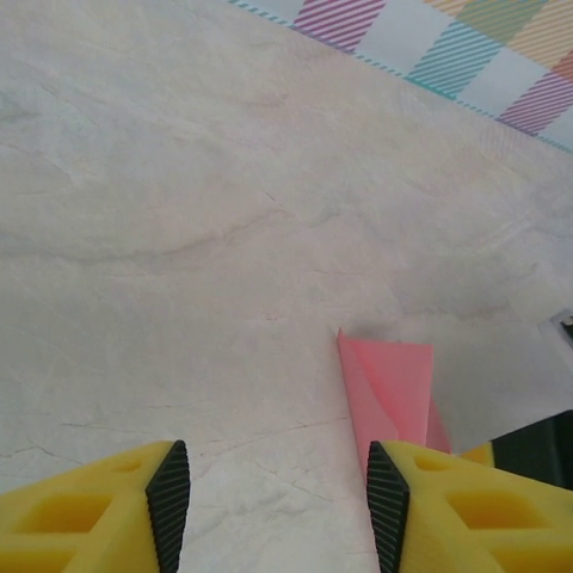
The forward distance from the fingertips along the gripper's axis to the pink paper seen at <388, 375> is 21.7 centimetres.
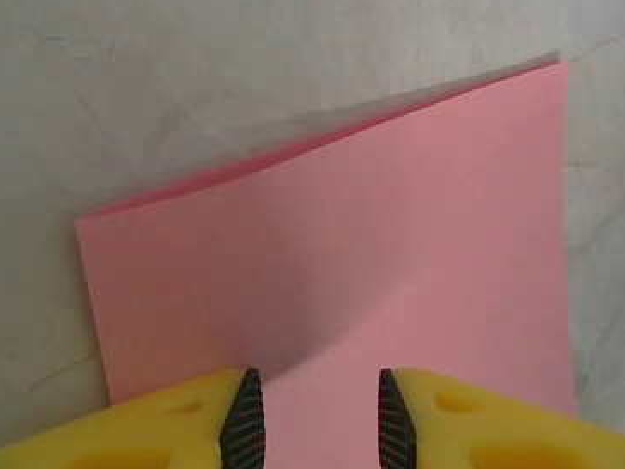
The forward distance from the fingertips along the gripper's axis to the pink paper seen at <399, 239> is 2.1 centimetres.
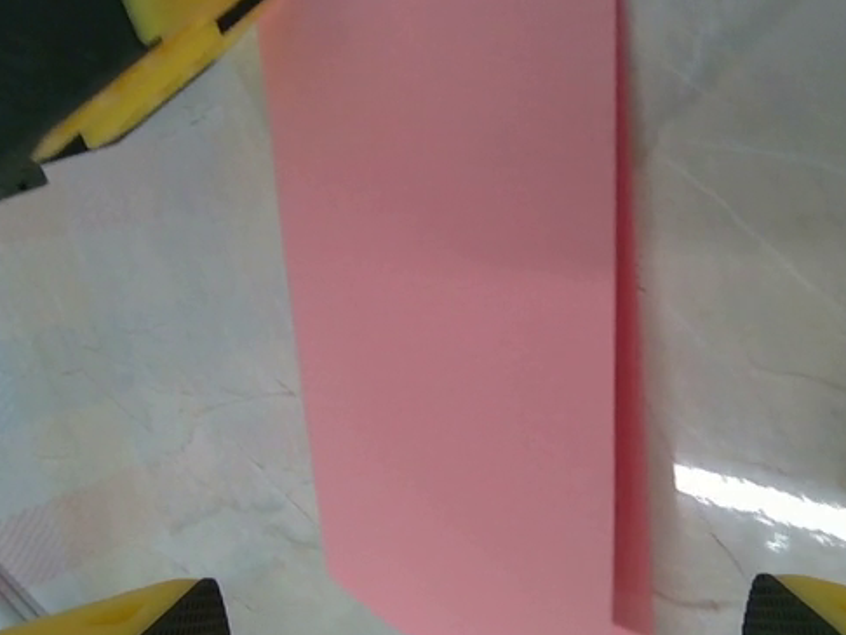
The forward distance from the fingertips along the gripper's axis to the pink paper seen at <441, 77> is 7.2 centimetres.
